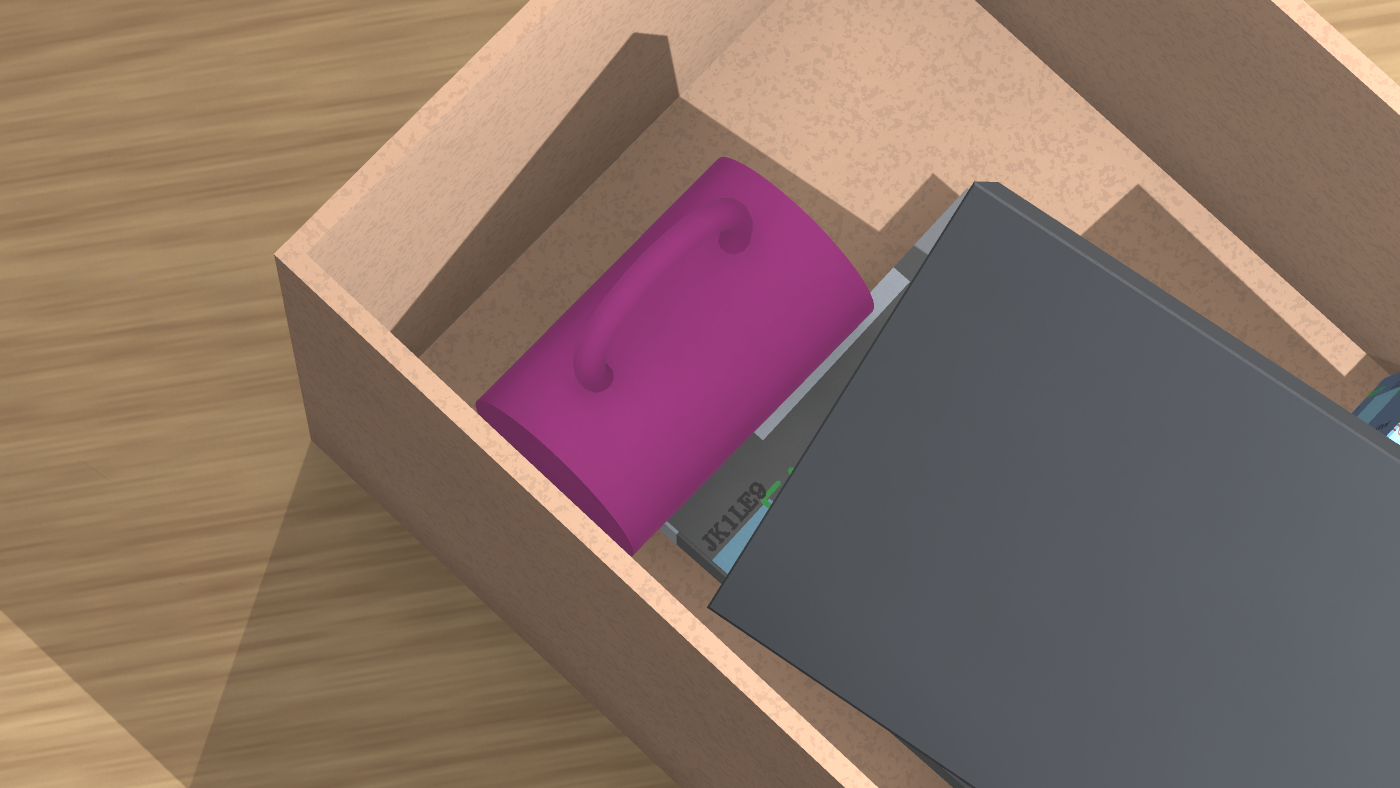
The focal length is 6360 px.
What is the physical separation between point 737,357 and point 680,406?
24mm

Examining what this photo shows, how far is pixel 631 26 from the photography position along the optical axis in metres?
1.930

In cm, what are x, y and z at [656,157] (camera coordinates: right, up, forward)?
(-1.4, 7.6, 205.0)

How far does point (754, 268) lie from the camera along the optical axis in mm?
1970

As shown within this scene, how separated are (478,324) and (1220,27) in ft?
0.922

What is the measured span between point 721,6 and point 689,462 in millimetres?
148

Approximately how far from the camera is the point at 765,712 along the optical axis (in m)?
1.784

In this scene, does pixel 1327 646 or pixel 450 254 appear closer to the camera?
pixel 1327 646

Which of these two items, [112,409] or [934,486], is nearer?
[934,486]

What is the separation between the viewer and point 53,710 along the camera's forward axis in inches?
78.98

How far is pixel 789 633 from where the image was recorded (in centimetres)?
184.2

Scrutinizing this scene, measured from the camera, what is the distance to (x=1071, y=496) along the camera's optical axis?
71.62 inches

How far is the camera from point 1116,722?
1817mm

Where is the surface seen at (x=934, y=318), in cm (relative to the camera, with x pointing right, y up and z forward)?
(6.7, 2.2, 182.8)

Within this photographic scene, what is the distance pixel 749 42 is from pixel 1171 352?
0.966 feet

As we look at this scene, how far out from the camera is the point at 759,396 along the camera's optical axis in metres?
1.980
